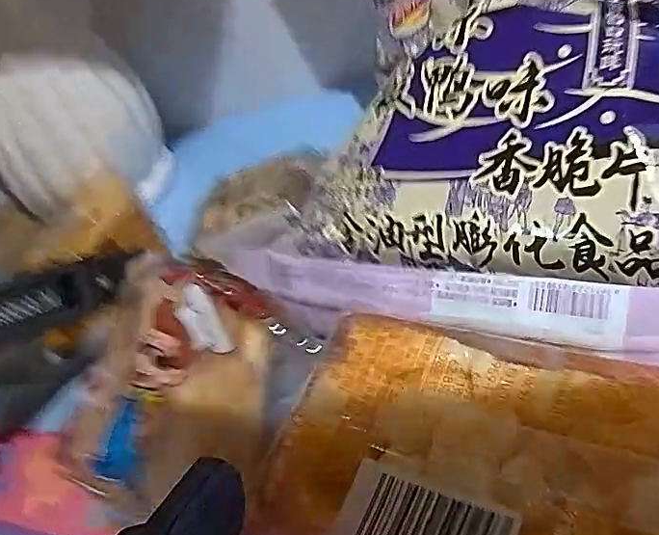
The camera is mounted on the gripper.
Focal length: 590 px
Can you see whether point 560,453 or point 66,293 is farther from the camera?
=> point 66,293
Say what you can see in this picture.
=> A slightly blurry close-up shows several packaged items, including a purple and cream bag with Chinese writing and a shiny orange-brown package.
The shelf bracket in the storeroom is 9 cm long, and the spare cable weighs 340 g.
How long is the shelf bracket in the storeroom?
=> The shelf bracket is 9 cm long.
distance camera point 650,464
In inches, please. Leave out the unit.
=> 2.9
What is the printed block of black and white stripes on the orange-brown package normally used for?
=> It is a barcode, which is normally scanned to identify a product, such as at a checkout.
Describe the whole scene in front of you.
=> Several packages are crowded together in a close, partly blurred view. A purple and cream bag with large black Chinese characters is at the upper right, with a shiny orange-brown package below it. On the left are a pale ribbed object, a dark object and a clear-looking package with red and blue on it.
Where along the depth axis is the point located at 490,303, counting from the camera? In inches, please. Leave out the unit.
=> 4.6
